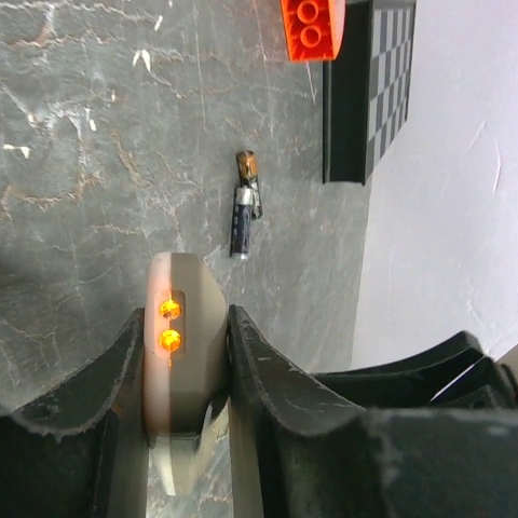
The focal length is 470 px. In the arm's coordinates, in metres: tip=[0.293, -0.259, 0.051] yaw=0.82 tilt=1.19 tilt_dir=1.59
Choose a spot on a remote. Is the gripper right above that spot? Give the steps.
Remote: at (185, 325)
Where the gripper would land: (86, 301)
Error right in the image ≈ -0.030 m (measured parallel to the ground, though from here the point appears right of the landing spot)
Error up in the image ≈ 0.009 m (measured parallel to the ground, though from here the point appears below the landing spot)
Image right, in the arm's axes = (cos(yaw), sin(yaw)) = (cos(0.82), sin(0.82)) = (0.682, 0.731)
Image up, in the arm's axes = (-sin(yaw), cos(yaw)) = (-0.731, 0.682)
Move = error right × image right + error up × image up = -0.030 × (0.682, 0.731) + 0.009 × (-0.731, 0.682) = (-0.027, -0.016) m
Target = tip + move = (0.293, -0.259) + (-0.027, -0.016) = (0.266, -0.275) m
Length of the move = √((-0.027)² + (-0.016)²) = 0.031 m
Lined up (within 0.02 m)? 0.031 ≥ 0.02, so no
